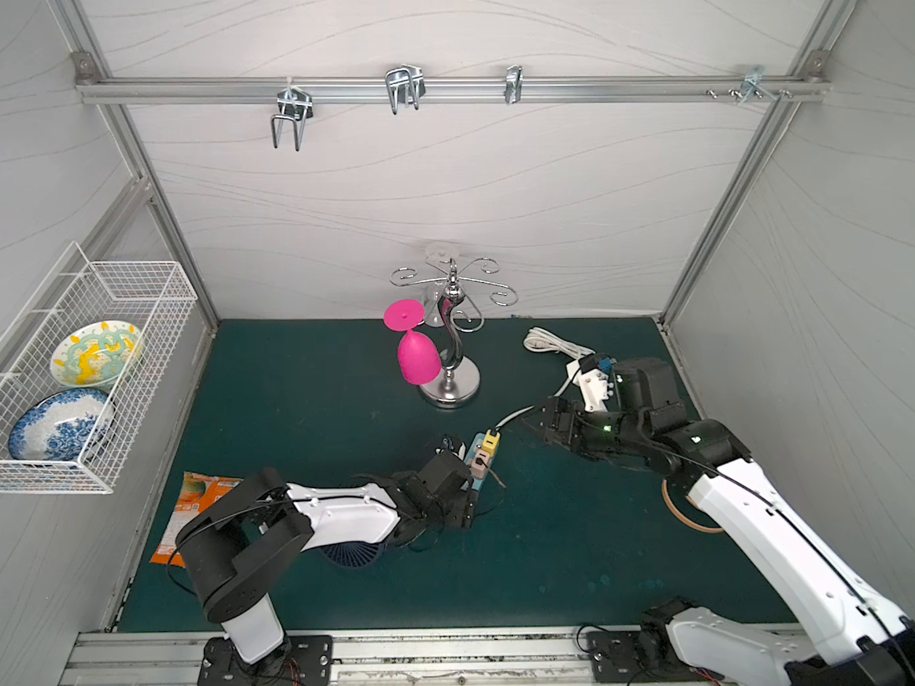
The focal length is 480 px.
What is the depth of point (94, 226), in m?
0.83
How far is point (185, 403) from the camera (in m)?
1.13
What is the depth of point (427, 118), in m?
0.89
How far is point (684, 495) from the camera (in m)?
0.54
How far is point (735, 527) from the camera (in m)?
0.49
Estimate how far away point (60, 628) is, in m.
0.74
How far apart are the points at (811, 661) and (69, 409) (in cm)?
90.7
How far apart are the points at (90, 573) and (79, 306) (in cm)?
44.3
